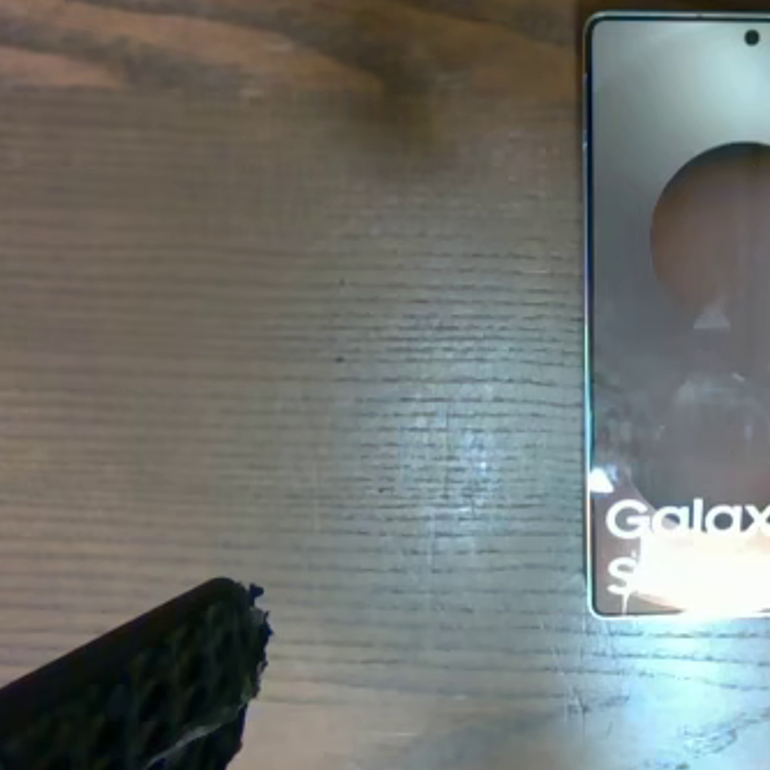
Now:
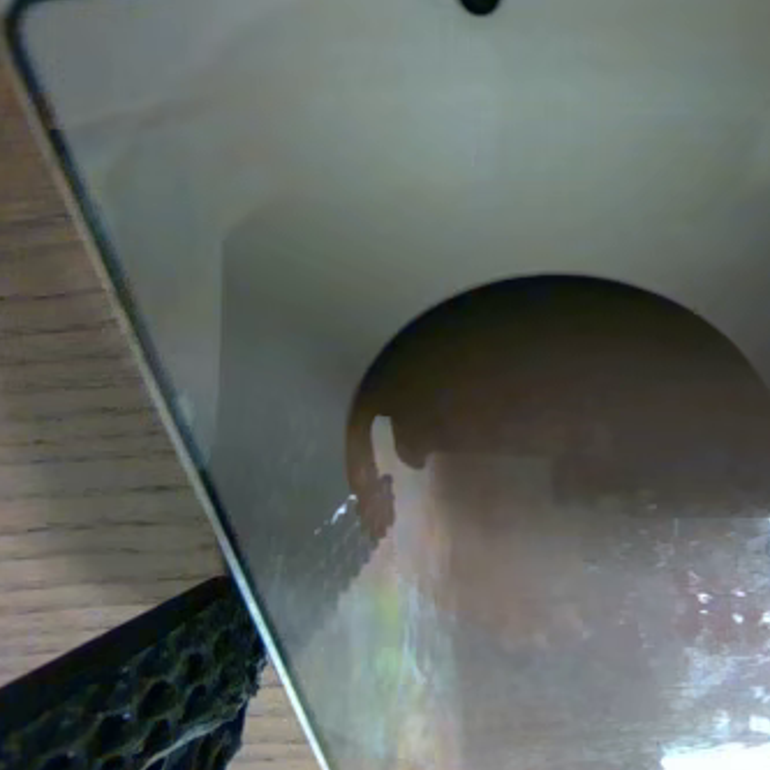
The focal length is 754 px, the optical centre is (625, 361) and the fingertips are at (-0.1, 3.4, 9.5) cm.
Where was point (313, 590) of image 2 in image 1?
[615, 278]
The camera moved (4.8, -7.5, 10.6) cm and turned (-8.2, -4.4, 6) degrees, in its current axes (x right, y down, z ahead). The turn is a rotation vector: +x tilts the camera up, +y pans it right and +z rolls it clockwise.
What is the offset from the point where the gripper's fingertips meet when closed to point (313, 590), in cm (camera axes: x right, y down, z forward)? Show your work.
Match in image 1: (615, 278)
Lens distortion: small
Corrected for the turn = (615, 278) rotated by (8.2, 4.4, -6) degrees = (659, 165)
Disparity in y = 165 - 590 = -425 px
Pixels from centre = 165 - 361 = -196 px
Depth = (focal length * move down - pixels from centre * move ahead) / disparity = (754 * (-7.5) - (-196) * 10.6) / (-425) = (-5655 - (-2077.6)) / (-425) = -3577.4 / (-425) = 8.4 cm
Right of the camera = (x - centre x) * depth / focal length = (313 - 625) * 8.4 / 754 = -3.5 cm
Down from the camera = (y - centre y) * depth / focal length = (590 - 361) * 8.4 / 754 = 2.6 cm
From the fingertips = (right, down, depth) - fingertips = (-3.5, 2.6, 8.4) - (-0.1, 3.4, 9.5) = (-3.4, -0.8, -1.1) cm
Would the fingertips close on that exact spot? maybe
